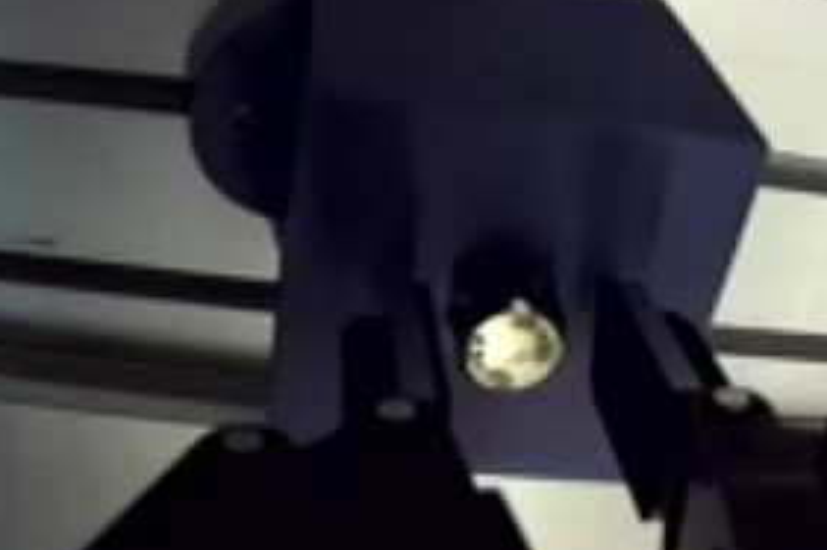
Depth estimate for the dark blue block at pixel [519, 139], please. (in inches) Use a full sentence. The range from the camera to the dark blue block at pixel [519, 139] is 6.6 in.
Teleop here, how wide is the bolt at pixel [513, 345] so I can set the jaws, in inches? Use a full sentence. The breadth of the bolt at pixel [513, 345] is about 0.6 in.
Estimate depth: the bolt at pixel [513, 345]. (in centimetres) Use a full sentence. From the viewpoint of this photo, the bolt at pixel [513, 345] is 17.4 cm away.
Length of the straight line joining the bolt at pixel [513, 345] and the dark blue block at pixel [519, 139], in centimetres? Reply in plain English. Straight-line distance, the bolt at pixel [513, 345] to the dark blue block at pixel [519, 139]: 3.2 cm.
